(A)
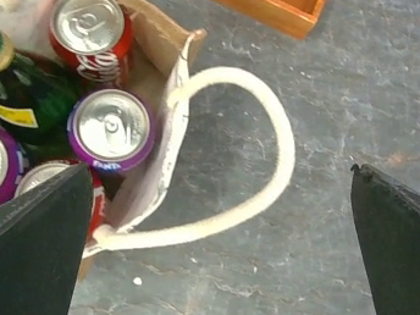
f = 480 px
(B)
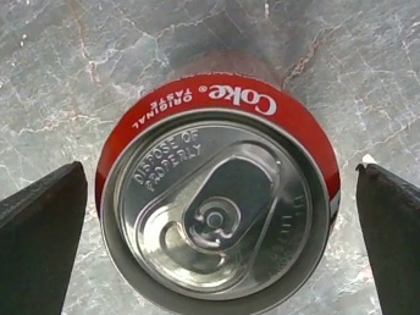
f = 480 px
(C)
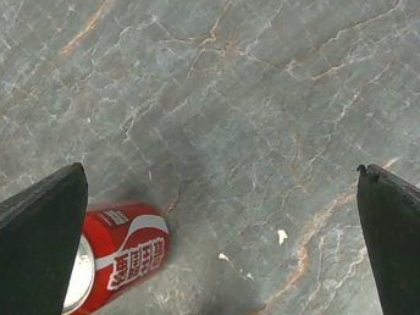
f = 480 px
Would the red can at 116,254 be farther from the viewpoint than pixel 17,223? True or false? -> true
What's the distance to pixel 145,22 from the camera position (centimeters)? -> 38.9
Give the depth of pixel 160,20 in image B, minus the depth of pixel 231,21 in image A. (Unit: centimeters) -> -28.7
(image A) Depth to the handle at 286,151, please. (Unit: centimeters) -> 26.0
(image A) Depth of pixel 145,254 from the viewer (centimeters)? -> 45.2
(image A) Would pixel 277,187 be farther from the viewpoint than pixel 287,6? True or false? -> false
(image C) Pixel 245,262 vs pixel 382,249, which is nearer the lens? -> pixel 382,249
